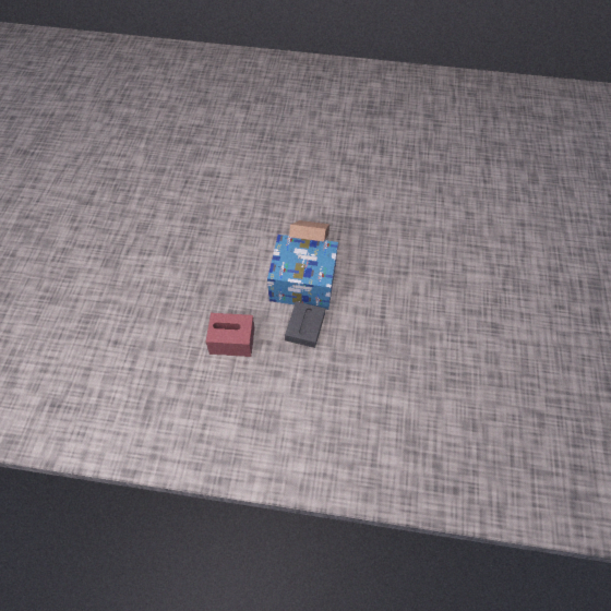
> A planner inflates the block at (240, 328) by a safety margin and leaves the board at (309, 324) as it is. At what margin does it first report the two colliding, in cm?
Roughly 5.1 cm.
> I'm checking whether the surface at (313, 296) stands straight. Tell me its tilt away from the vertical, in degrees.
Roughly 0 deg.
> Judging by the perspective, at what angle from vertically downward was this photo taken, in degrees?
Roughly 32 deg.
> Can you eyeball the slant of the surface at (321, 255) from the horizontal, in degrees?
Roughly 0 deg.
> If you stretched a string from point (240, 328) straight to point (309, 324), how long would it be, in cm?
Roughly 11.1 cm.
